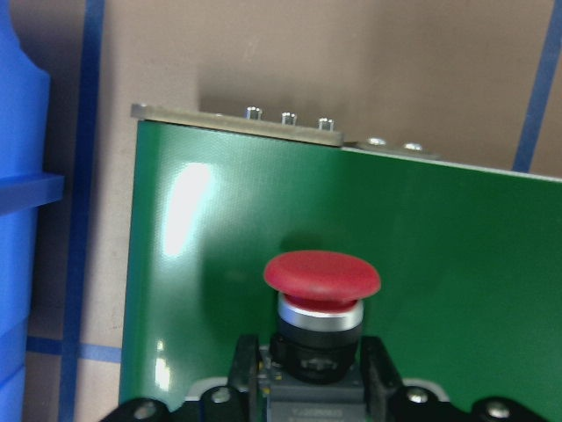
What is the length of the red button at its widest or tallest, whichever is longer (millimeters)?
~41 mm

